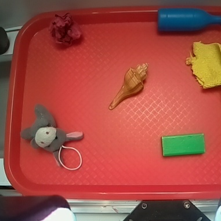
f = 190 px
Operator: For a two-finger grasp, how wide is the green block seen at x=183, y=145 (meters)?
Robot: Best guess: 0.029 m.
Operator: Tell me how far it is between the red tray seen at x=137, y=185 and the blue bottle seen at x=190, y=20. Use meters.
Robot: Estimated: 0.262 m.
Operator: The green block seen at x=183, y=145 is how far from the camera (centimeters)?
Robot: About 27.7 cm from the camera.
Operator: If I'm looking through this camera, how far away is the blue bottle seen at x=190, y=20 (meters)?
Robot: The camera is 0.281 m from the blue bottle seen at x=190, y=20.
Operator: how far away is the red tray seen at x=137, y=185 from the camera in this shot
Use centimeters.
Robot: I'd estimate 28.2 cm.
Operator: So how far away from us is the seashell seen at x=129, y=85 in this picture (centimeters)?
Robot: Around 27.9 cm.
